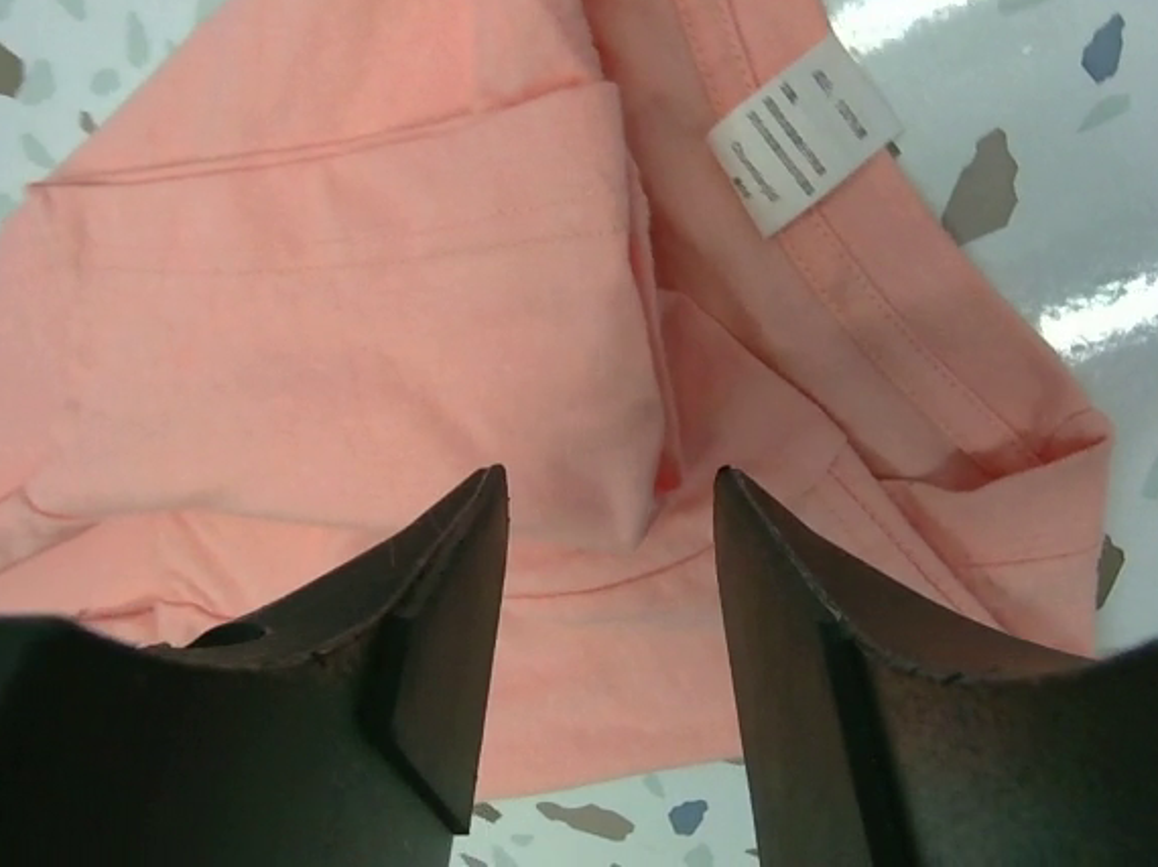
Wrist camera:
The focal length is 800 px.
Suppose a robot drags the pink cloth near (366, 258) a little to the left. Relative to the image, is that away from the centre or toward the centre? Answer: away from the centre
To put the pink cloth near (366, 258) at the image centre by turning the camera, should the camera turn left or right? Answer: left
